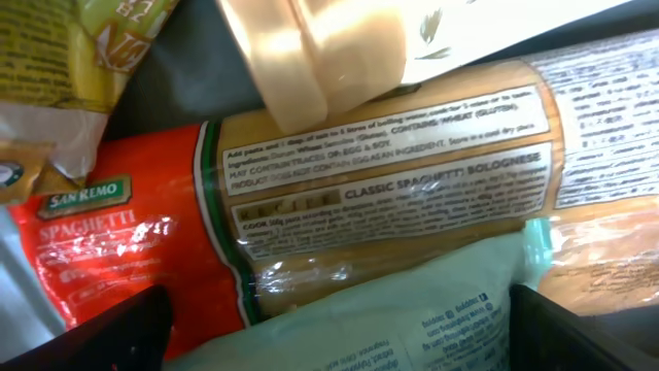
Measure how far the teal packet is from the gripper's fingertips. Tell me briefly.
Distance from the fingertips to the teal packet: 0.028 m.
